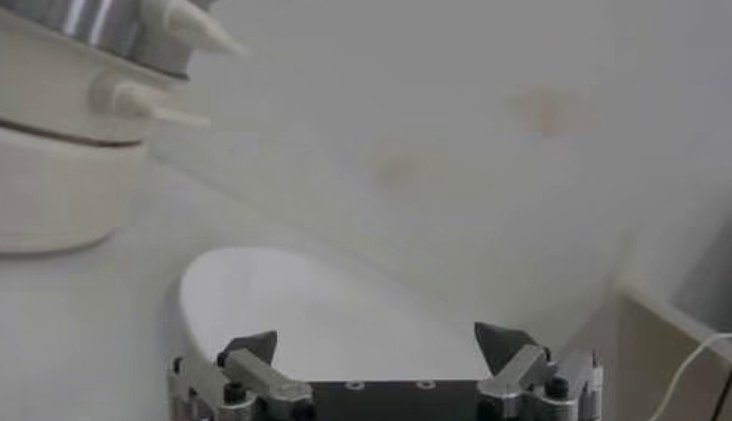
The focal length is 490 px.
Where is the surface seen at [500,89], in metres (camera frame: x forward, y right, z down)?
(0.713, 0.193, -0.174)

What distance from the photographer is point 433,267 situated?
0.74 metres

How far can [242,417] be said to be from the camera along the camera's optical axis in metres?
0.14

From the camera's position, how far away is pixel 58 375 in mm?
243

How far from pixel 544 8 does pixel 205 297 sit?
616 mm

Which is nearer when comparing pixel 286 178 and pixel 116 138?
pixel 116 138

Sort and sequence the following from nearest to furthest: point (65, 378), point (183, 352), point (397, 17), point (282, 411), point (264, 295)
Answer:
point (282, 411), point (65, 378), point (183, 352), point (264, 295), point (397, 17)

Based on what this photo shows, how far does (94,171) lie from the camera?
32.9cm

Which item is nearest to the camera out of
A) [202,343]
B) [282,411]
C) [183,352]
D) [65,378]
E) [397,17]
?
[282,411]

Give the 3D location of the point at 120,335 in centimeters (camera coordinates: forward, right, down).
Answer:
(29.6, -15.2, 7.8)

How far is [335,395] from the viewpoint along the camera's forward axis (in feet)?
0.51

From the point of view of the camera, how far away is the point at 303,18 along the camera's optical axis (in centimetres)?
69.7

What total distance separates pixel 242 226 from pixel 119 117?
0.29 metres

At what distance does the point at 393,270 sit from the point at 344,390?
0.58 meters

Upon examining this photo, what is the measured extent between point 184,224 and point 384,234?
31.0cm

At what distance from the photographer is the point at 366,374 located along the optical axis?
0.40m

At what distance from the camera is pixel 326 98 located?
2.316 ft

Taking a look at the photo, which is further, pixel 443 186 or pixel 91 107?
pixel 443 186

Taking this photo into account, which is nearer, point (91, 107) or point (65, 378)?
point (65, 378)

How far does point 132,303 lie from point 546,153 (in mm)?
600

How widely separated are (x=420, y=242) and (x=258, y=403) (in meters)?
0.60

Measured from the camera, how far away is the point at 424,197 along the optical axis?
729 millimetres

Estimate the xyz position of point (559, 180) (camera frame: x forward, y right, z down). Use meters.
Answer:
(0.735, 0.288, -0.045)
